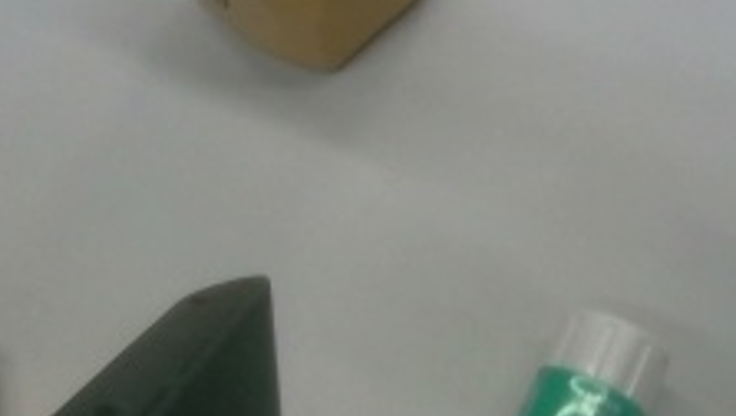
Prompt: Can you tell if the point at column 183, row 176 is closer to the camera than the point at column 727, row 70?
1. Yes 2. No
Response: 2

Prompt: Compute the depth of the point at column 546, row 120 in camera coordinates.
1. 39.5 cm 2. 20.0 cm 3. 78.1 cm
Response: 2

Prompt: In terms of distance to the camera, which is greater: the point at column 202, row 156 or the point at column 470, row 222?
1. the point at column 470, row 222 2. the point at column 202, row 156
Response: 2

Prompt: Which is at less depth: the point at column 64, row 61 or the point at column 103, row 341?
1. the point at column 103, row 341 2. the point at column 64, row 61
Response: 1

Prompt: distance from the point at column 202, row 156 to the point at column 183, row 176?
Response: 0.8 cm

